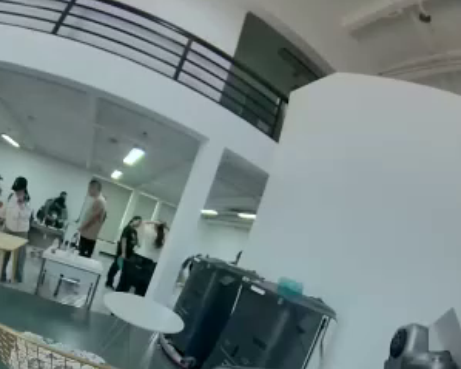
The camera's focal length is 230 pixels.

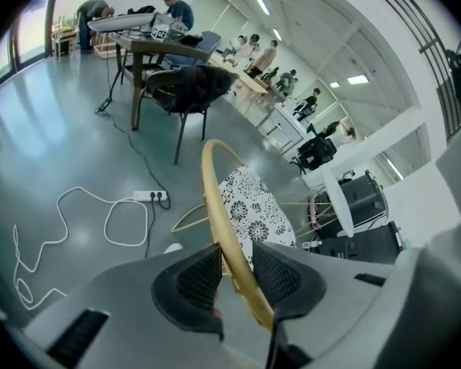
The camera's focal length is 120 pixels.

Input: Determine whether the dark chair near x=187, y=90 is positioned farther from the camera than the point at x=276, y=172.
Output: no
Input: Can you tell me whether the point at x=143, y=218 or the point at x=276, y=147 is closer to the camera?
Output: the point at x=143, y=218
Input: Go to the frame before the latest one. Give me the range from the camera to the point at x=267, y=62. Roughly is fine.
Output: around 5.3 m
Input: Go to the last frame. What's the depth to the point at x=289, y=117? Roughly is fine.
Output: around 1.6 m
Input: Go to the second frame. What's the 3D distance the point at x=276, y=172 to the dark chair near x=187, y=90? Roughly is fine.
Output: around 1.5 m
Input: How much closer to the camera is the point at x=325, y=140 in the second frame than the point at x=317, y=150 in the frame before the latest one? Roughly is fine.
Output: 1.1 m
